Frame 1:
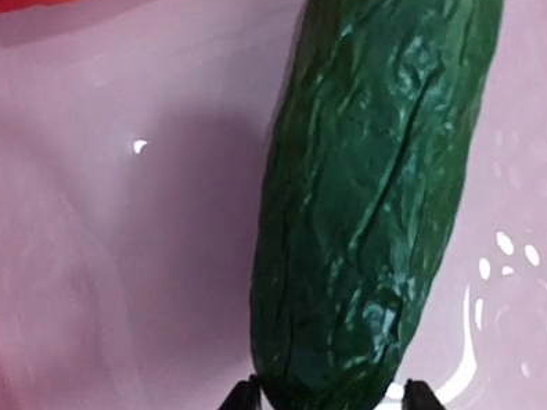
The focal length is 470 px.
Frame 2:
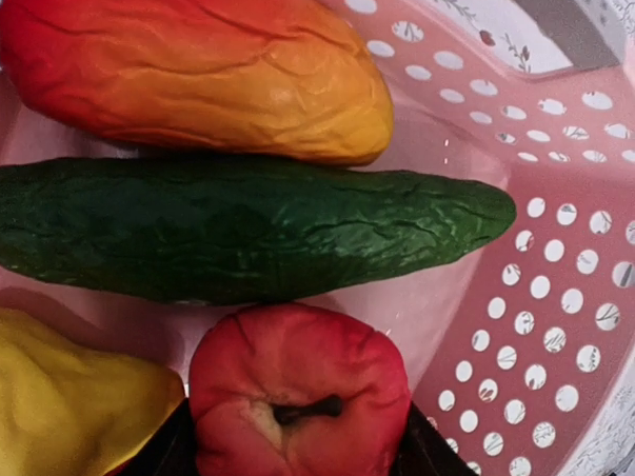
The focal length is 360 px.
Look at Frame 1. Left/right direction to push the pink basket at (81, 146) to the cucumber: right.
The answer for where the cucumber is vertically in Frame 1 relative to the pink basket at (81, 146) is up.
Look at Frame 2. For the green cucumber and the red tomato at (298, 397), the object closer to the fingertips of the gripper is the red tomato.
